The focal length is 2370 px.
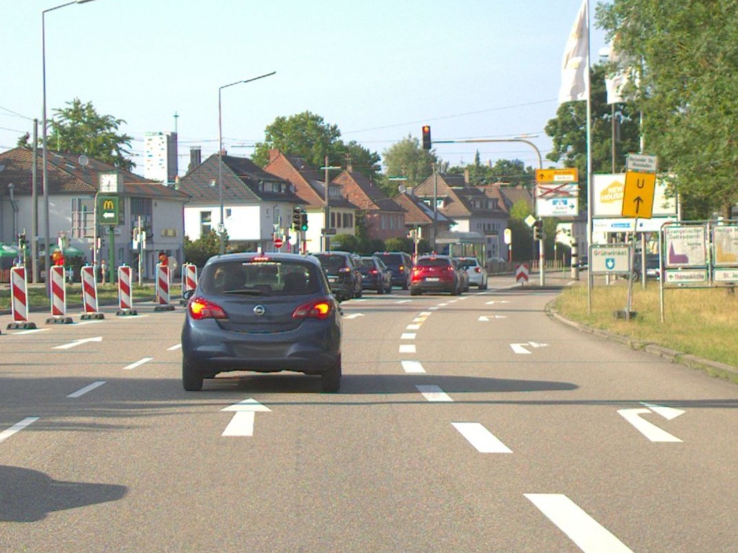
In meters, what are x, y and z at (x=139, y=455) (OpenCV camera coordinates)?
(-1.67, 1.30, 17.20)

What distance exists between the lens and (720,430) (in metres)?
20.0

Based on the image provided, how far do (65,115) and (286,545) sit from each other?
186 ft

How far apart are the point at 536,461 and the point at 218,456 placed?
229cm

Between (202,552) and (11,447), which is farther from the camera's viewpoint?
(11,447)

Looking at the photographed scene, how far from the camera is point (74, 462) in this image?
16573mm

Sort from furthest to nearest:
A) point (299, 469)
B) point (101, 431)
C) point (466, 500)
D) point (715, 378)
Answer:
point (715, 378)
point (101, 431)
point (299, 469)
point (466, 500)

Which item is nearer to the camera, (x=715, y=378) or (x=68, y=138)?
(x=715, y=378)

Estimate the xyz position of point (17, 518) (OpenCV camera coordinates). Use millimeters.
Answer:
(-1968, 1351, 13182)

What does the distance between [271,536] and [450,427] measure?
24.7 ft

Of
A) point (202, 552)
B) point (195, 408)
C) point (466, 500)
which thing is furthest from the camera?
point (195, 408)

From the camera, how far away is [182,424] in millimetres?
20029

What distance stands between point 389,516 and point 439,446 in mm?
4695

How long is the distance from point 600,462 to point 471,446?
4.76 ft

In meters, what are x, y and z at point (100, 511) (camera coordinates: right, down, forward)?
(-1.54, 1.34, 13.53)

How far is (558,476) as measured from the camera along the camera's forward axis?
52.0 ft

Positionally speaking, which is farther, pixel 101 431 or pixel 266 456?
pixel 101 431

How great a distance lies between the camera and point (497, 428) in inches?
777

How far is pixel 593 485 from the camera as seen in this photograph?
15.3 metres

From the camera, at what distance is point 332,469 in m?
16.2

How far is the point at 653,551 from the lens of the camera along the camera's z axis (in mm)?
12062

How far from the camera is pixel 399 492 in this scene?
14.9m

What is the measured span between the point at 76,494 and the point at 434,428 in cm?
571
